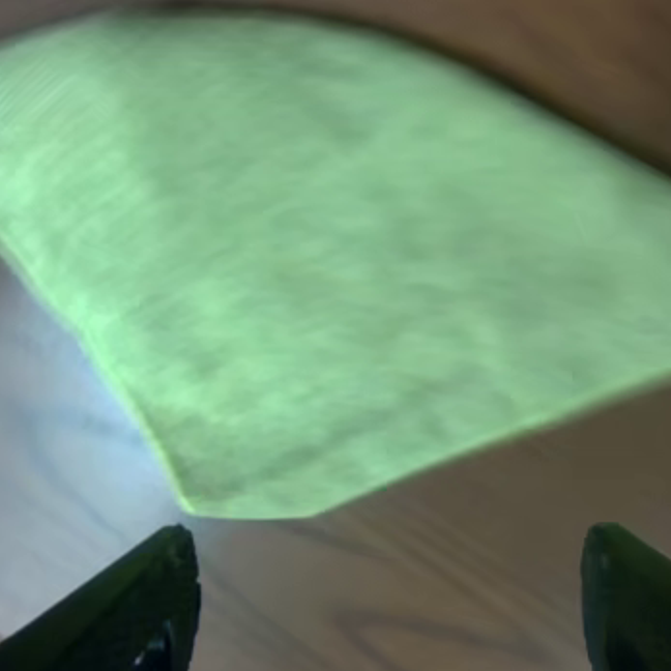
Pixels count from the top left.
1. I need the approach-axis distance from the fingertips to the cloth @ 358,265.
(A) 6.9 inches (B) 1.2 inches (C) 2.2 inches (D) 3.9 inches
(A) 6.9 inches
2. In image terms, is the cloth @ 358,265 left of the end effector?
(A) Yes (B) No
(A) Yes
